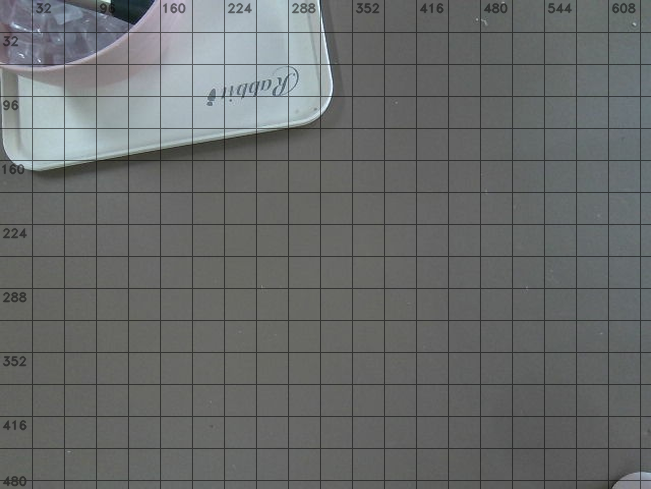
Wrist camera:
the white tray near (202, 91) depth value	43.3 centimeters
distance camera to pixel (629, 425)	37.2 centimeters
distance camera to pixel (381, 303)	39.9 centimeters
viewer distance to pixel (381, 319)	39.7 centimeters
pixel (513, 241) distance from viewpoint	39.9 centimeters
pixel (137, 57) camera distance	37.4 centimeters
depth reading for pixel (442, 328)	39.3 centimeters
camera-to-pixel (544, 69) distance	42.0 centimeters
